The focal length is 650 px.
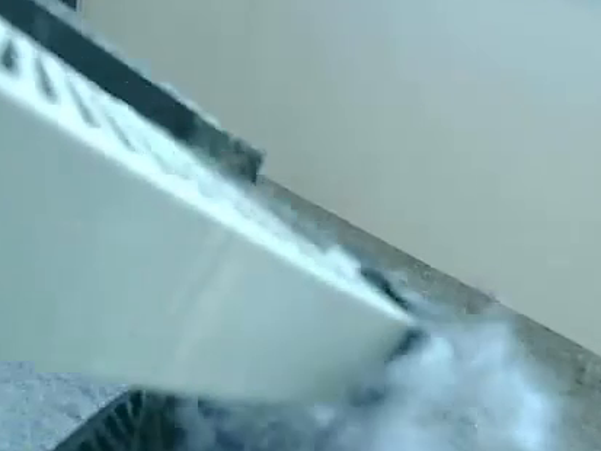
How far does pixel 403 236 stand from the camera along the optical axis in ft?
1.757

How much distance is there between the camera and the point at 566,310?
1.537ft

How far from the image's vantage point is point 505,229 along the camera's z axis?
485mm

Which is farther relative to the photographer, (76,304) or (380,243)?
(380,243)

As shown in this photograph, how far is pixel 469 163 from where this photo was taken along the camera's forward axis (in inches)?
19.36

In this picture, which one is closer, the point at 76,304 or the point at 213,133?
the point at 76,304

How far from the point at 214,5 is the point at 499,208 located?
1.039ft

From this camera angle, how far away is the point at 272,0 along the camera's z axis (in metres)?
0.569

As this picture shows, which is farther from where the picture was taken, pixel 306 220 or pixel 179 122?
pixel 306 220

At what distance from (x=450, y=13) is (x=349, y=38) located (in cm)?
8.4

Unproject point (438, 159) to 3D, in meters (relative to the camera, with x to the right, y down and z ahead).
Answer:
(0.103, -0.049, 0.505)

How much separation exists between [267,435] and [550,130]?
40.0 centimetres

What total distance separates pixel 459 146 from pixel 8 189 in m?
0.466

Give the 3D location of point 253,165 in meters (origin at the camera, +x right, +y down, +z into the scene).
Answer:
(-0.008, -0.011, 0.118)

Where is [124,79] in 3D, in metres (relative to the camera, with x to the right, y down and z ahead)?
(-0.028, -0.023, 0.103)

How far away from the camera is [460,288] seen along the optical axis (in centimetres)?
50.5

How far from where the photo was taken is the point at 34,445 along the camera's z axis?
0.880 ft

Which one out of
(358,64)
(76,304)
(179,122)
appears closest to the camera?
(76,304)

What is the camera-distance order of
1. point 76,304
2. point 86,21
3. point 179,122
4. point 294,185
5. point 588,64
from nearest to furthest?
point 76,304
point 179,122
point 588,64
point 294,185
point 86,21

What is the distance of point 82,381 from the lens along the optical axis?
31.1 centimetres

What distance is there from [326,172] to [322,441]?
1.552 feet

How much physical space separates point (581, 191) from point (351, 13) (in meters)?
0.218

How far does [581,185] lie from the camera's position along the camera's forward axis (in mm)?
448
